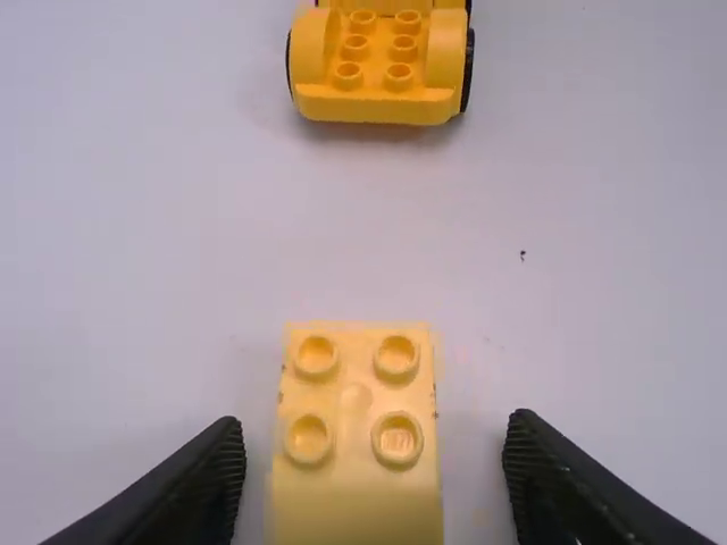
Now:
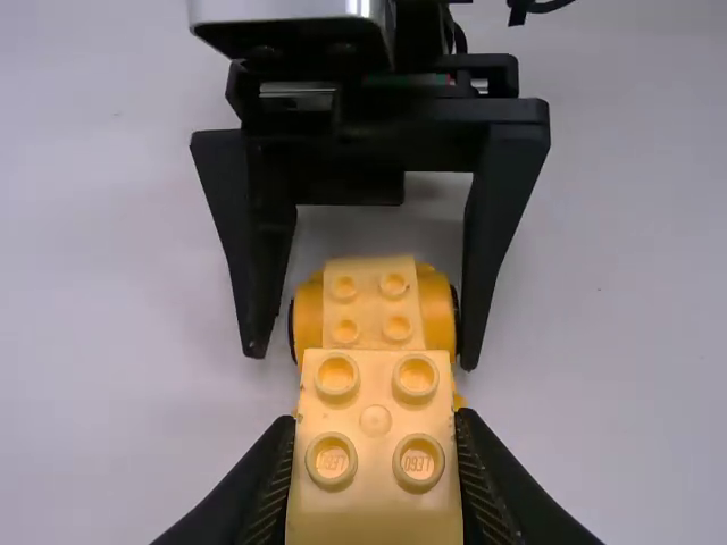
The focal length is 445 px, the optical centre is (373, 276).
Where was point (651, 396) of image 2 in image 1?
[625, 71]
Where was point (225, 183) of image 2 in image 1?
out of view
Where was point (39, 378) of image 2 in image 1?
[60, 42]
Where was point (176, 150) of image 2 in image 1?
out of view
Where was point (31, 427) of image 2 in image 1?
[51, 69]
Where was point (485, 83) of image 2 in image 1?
out of view
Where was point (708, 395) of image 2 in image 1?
[681, 73]
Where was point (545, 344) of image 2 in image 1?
[531, 37]
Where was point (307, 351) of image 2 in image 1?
moved
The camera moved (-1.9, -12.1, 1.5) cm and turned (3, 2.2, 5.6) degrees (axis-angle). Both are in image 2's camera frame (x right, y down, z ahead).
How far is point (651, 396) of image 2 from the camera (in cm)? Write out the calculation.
In image 1: (625, 71)
Lens distortion: small
Without the rotation = (625, 71) rotated by (-3, -2.2, -5.6) degrees = (578, 81)
Disparity in y = 81 - 396 = -315 px
Pixels from centre = 81 - 276 = -195 px
Depth = (focal length · move down - pixels from centre · move ahead) / disparity = (445 · (-12.1) - (-195) · 1.5) / (-315) = (-5384.5 - (-292.5)) / (-315) = -5092 / (-315) = 16.2 cm
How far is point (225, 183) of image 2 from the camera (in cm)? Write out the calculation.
In image 1: out of view, so can't triangulate
Estimated depth ≈ 14.7 cm
